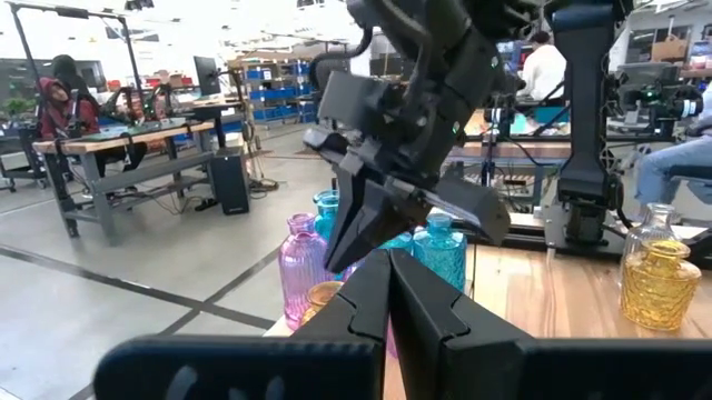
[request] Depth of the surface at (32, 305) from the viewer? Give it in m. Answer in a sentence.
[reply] The surface at (32, 305) appears at a camera distance of 2.21 metres.
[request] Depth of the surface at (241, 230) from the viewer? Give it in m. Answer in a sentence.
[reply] The surface at (241, 230) appears at a camera distance of 3.18 metres.
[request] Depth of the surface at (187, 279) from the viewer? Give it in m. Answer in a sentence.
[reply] The surface at (187, 279) appears at a camera distance of 2.40 metres.
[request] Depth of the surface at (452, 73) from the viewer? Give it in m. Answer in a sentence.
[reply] The surface at (452, 73) appears at a camera distance of 0.26 metres.
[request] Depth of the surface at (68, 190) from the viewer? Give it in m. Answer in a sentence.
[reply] The surface at (68, 190) appears at a camera distance of 3.42 metres.
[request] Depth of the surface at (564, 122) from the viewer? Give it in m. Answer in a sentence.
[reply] The surface at (564, 122) appears at a camera distance of 1.83 metres.
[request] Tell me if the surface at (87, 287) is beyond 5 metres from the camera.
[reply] No.
